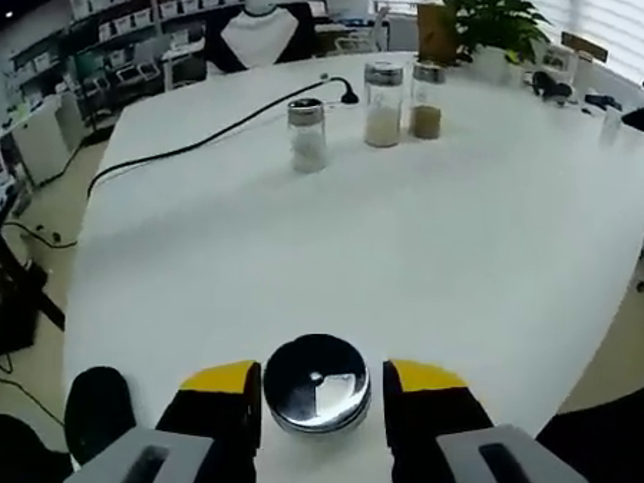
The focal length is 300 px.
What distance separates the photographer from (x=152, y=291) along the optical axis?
25.4cm

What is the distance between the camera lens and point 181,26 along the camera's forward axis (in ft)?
11.25

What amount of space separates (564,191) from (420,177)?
240 mm

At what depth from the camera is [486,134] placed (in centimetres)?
47.7

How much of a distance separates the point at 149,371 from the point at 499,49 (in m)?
1.16

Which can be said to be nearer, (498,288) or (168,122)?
(498,288)

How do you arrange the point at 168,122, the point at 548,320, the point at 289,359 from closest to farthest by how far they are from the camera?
the point at 289,359, the point at 548,320, the point at 168,122

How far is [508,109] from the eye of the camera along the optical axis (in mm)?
600

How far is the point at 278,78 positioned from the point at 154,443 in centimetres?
94.5

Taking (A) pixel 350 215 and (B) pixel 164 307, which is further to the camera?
(A) pixel 350 215

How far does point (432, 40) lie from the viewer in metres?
0.92

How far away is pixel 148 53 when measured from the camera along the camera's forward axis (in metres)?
3.06

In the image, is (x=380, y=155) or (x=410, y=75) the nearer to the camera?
(x=380, y=155)

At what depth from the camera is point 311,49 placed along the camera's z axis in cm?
104.3

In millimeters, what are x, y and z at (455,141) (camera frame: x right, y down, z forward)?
(224, -167, 451)

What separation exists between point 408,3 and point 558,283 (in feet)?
13.13

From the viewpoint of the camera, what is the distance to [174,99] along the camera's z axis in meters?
0.77

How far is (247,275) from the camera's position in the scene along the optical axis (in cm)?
26.7

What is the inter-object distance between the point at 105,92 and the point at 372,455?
4.88m

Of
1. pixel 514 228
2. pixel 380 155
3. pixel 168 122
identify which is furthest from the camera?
pixel 168 122

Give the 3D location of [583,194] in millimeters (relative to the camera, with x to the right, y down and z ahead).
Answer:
(410, -69, 336)

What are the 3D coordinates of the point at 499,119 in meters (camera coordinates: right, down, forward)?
(0.391, -0.265, 0.540)

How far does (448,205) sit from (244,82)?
76.7cm
